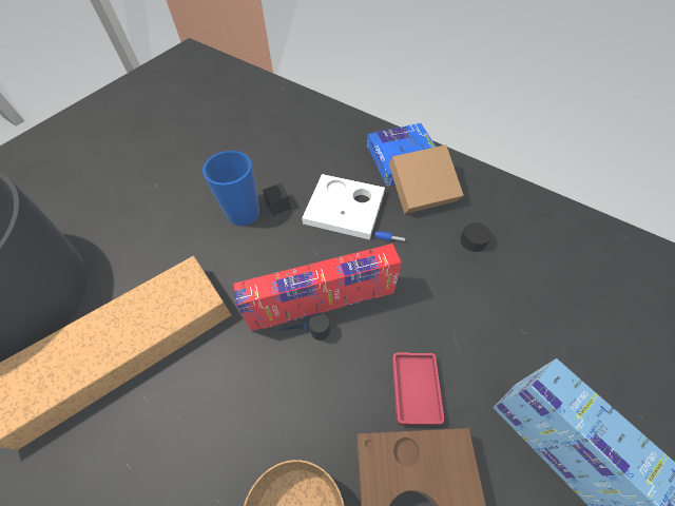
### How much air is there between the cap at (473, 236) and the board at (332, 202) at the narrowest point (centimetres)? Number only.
11

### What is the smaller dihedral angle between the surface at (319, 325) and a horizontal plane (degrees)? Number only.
1

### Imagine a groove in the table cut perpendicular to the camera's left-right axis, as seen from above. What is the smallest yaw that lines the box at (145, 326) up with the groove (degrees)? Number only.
54

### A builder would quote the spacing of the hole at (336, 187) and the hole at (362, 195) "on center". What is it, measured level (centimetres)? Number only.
4

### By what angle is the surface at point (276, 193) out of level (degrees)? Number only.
1

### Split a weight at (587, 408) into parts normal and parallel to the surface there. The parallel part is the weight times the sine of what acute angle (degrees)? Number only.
0

